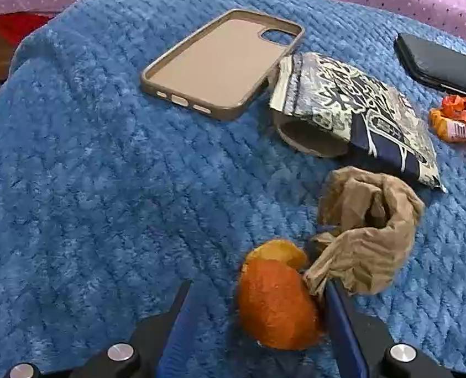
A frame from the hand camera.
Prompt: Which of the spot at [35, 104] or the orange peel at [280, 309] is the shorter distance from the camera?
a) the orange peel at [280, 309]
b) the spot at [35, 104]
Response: a

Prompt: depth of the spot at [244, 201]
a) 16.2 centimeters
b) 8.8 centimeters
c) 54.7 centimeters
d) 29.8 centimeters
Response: a

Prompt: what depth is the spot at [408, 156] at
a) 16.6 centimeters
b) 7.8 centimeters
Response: a

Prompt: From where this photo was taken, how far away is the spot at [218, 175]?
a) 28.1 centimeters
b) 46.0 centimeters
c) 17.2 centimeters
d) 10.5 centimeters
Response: c

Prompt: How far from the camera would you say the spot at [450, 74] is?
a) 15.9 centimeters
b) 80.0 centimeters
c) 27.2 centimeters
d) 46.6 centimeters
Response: c

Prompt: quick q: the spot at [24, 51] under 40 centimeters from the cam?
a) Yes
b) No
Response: a

